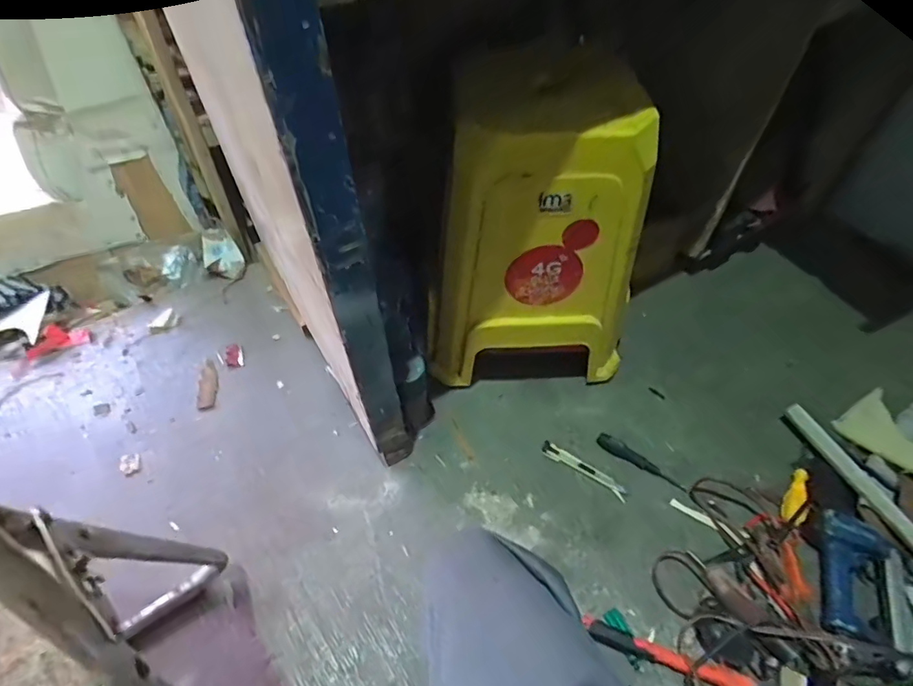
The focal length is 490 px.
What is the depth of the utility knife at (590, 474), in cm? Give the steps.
Opposite edges: (543, 445), (625, 495)
Physical size across the line of sight ≈ 16.5 cm
Size in the image = sqrt((625 - 543)^2 + (495 - 445)^2) = 96 px
Distance = focal length * physical size / size in the image = 490 * 16.5 / 96 = 84.2 cm
